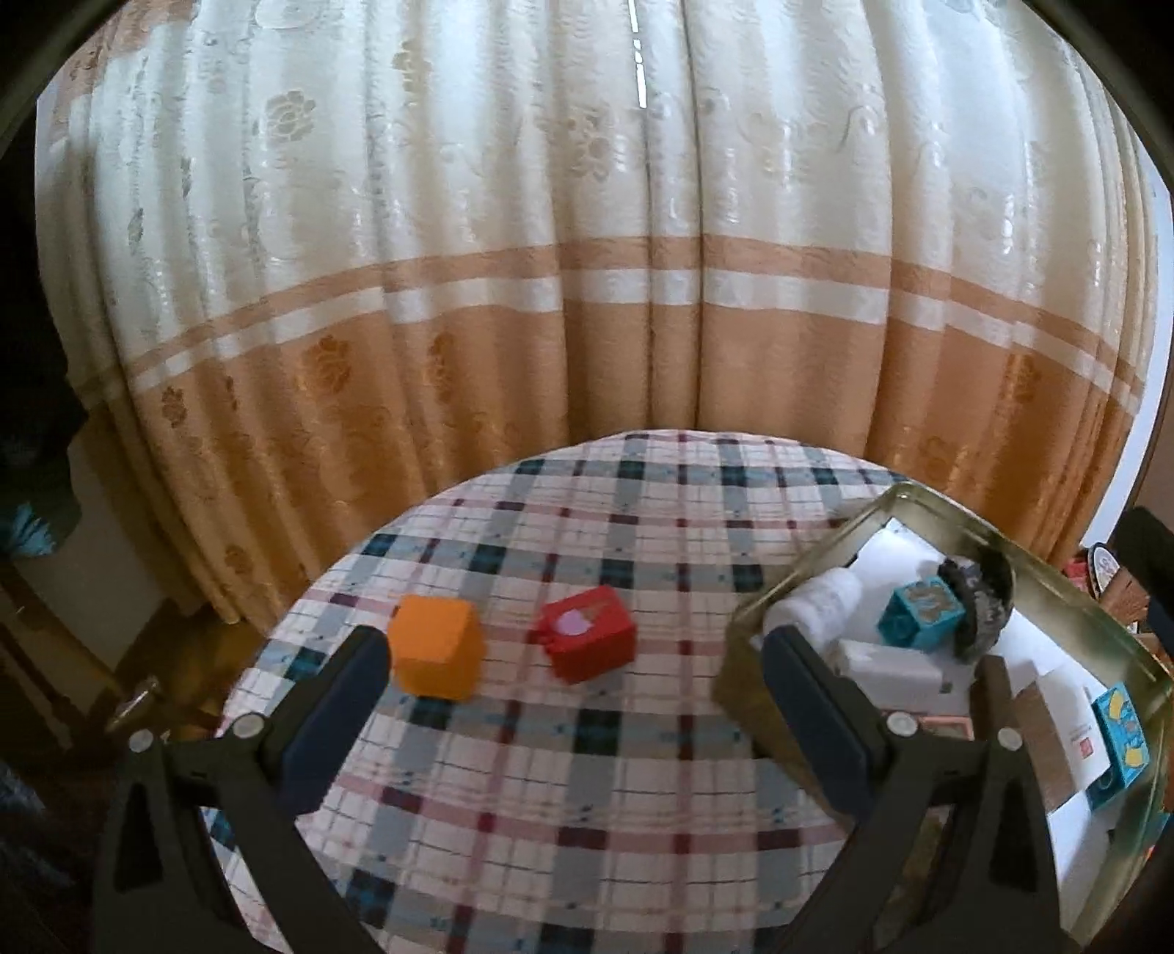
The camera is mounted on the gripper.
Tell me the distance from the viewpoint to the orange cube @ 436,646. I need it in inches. 7.7 inches
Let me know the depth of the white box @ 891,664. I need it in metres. 0.155 metres
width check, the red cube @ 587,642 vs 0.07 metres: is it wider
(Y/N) N
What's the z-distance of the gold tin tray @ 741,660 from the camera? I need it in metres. 0.172 metres
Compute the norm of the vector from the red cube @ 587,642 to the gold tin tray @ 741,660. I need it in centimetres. 7.1 centimetres
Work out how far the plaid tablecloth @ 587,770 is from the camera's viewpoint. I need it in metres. 0.177 metres
